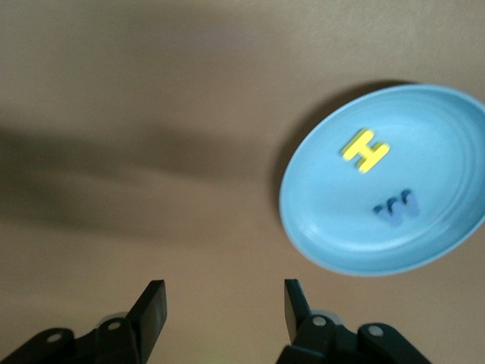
The Euclidean distance from the gripper fingertips to the round medium-blue plate at pixel (317, 227) is 0.16 metres.
